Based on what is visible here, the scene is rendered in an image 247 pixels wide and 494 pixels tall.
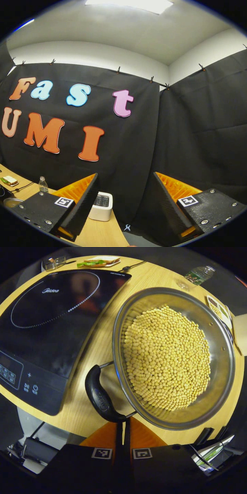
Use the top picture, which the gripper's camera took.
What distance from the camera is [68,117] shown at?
27.25 inches

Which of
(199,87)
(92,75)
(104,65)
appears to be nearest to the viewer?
(199,87)

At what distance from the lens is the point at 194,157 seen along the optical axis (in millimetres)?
522

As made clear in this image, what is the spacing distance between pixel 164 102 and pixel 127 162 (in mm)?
607

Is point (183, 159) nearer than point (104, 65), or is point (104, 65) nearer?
point (183, 159)

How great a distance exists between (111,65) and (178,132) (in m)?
1.261

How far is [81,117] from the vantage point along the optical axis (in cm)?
71.6

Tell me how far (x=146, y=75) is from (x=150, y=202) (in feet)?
5.437

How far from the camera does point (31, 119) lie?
61.4cm

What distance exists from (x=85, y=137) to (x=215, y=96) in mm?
864

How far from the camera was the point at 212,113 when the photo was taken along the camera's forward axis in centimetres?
47.4

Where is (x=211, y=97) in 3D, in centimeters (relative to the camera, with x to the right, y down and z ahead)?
(50.4, -18.9, 49.1)

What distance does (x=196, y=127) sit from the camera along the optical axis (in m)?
0.565

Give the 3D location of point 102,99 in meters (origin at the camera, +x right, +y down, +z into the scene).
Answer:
(-0.144, -0.194, 0.762)

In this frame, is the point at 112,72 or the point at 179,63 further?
the point at 179,63

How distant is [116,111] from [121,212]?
37.53 inches

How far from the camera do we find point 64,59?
1.157m

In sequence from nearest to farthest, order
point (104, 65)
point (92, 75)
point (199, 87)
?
point (199, 87) → point (92, 75) → point (104, 65)

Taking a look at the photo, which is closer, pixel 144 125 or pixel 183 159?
pixel 183 159

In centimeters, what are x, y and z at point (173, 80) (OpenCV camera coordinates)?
(75.6, -76.2, 147.7)

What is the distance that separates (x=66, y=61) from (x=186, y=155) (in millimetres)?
1753

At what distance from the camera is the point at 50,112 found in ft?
2.167

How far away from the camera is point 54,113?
667 millimetres
